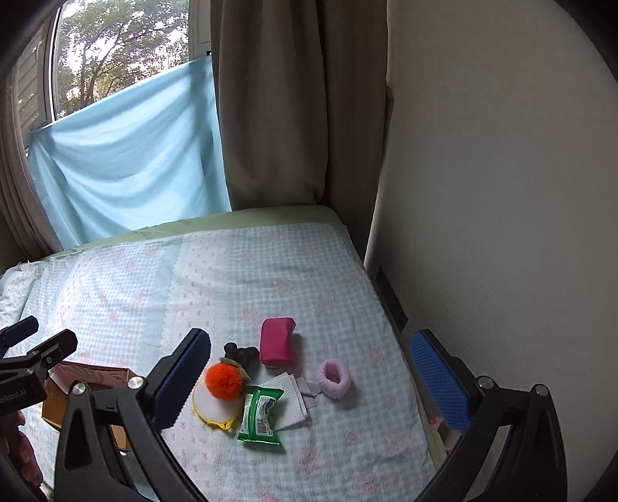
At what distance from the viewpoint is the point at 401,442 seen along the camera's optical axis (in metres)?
0.32

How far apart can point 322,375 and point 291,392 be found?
69mm

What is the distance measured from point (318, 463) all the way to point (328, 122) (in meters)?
0.91

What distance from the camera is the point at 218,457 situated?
0.30 metres

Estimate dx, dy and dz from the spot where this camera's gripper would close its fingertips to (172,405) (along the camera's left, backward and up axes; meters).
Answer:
(0.052, 0.063, -0.017)

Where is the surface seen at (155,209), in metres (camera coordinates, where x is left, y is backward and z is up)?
(0.762, -0.976, 0.275)

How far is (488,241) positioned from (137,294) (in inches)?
35.27

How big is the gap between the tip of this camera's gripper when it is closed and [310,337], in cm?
38.5

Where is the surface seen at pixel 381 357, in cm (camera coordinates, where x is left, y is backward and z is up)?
(-15.1, -45.2, -19.4)

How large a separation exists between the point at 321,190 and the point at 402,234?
34.2 cm

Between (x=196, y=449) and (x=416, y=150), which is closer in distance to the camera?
(x=196, y=449)

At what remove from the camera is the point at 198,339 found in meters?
0.10

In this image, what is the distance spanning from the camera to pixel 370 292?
0.57m

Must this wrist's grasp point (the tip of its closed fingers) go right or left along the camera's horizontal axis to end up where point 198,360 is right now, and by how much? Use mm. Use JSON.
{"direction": "left", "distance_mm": 51}

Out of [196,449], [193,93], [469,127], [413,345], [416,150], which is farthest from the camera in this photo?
[193,93]

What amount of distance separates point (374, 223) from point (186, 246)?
0.70m

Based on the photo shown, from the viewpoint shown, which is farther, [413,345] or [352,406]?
[352,406]

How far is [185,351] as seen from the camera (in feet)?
0.28

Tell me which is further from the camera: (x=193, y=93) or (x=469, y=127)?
(x=193, y=93)

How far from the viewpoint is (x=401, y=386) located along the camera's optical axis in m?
0.40

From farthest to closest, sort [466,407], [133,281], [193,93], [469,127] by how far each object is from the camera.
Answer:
[193,93]
[133,281]
[469,127]
[466,407]

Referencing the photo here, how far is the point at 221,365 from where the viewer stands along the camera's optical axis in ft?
1.24

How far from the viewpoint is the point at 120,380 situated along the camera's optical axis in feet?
1.11

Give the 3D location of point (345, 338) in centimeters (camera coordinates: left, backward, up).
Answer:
(-7.7, -49.1, -16.0)

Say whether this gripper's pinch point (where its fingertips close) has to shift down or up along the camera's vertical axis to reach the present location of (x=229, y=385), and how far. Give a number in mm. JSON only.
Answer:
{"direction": "down", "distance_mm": 171}

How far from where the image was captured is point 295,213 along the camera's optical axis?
84.2 cm

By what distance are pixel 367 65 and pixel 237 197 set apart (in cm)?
67.8
